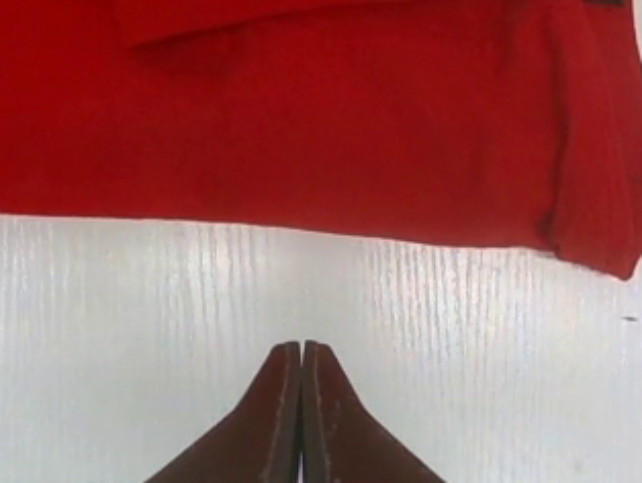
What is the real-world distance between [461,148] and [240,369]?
0.119 m

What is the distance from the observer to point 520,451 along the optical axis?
0.999 feet

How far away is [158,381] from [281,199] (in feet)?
0.289

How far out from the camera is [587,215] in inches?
11.00

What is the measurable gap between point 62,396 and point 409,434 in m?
0.138

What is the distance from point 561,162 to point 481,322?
6.7 cm

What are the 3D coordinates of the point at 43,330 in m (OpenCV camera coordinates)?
(-0.110, 0.035, 0.310)

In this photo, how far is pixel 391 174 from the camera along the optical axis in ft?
0.952

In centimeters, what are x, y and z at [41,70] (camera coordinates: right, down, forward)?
(-10.6, -6.5, 30.1)

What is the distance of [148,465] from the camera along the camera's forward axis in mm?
312

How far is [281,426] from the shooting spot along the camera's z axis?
0.100 meters

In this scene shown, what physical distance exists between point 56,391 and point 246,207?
10.7 centimetres

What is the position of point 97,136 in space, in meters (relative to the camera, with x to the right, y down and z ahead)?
(-0.083, -0.040, 0.296)

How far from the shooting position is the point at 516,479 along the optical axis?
30.5 cm

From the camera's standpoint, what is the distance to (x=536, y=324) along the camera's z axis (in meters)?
0.304

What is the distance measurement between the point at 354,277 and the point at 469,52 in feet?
0.303

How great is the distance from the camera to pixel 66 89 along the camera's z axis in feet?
0.984

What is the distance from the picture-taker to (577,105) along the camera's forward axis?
0.907ft
